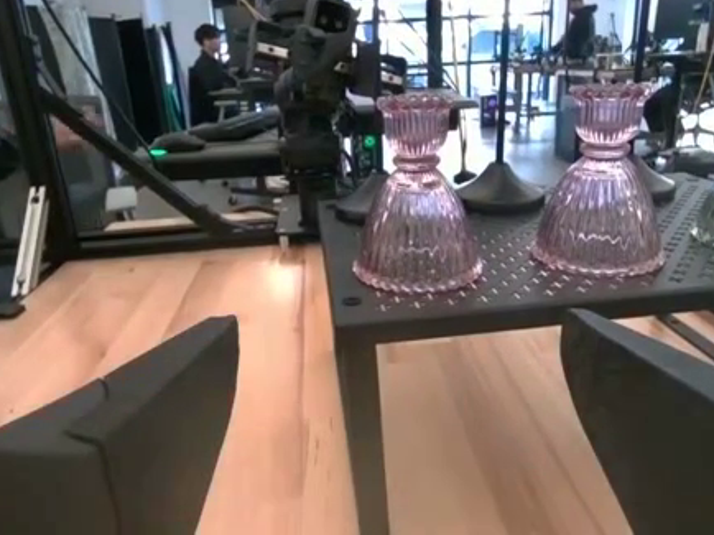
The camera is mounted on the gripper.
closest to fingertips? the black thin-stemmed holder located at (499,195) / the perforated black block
The perforated black block
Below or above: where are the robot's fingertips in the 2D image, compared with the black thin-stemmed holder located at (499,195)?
Below
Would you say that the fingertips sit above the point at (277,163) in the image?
No
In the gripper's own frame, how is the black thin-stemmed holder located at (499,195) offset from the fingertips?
Right 0.091 m; down 0.046 m; forward 0.269 m
